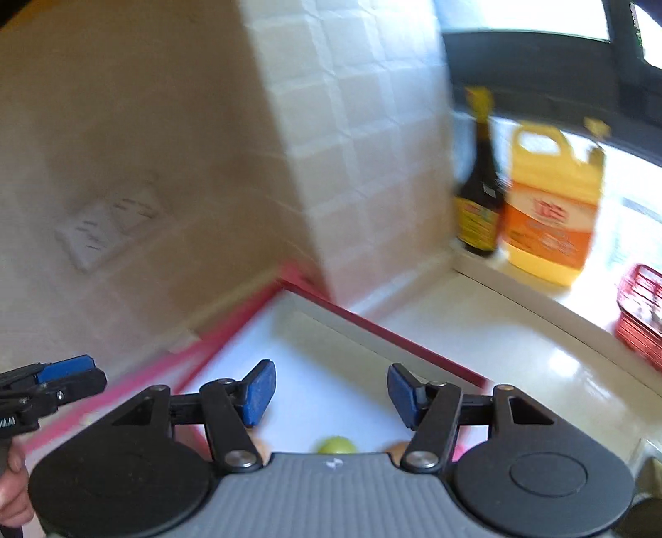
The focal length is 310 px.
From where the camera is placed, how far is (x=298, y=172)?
32.9cm

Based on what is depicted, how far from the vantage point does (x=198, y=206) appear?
0.465 meters

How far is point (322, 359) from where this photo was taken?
388 mm

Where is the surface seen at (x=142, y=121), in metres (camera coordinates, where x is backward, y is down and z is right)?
(-0.361, -0.223, -0.277)

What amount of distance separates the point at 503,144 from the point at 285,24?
33.7 cm

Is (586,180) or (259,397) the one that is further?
(586,180)

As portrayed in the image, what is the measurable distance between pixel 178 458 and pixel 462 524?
5.4 centimetres

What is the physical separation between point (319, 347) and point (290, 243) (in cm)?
17.1

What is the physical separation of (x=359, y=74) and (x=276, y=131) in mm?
122

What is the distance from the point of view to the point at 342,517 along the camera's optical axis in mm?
37

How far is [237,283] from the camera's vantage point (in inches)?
22.02

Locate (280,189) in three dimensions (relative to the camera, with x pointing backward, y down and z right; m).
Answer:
(-0.397, -0.105, -0.067)

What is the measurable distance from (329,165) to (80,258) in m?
0.408

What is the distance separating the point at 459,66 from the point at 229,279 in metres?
0.527

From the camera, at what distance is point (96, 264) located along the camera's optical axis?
0.395m

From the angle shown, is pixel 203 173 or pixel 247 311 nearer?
pixel 247 311

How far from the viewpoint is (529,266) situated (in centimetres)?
40.6

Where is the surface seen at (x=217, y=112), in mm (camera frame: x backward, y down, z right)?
(-418, -245, -175)

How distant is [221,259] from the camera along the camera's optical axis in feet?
1.715

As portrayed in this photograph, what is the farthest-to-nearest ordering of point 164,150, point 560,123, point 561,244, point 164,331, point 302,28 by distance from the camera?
point 164,331
point 164,150
point 561,244
point 560,123
point 302,28

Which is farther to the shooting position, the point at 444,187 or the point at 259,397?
the point at 444,187

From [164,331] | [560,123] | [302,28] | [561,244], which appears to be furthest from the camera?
[164,331]

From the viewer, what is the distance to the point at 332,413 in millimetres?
326
